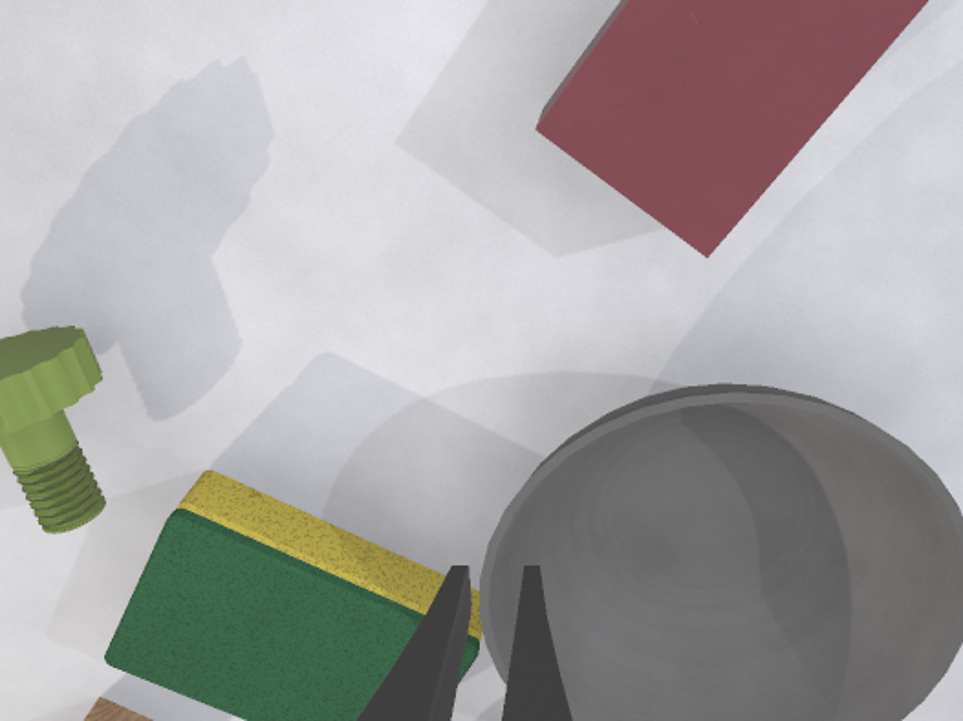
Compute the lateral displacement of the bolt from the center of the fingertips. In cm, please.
That's 15.6 centimetres left.
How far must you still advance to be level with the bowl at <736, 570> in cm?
About 14.5 centimetres.
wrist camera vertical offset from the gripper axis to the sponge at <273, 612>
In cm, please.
You need 11.2 centimetres down.
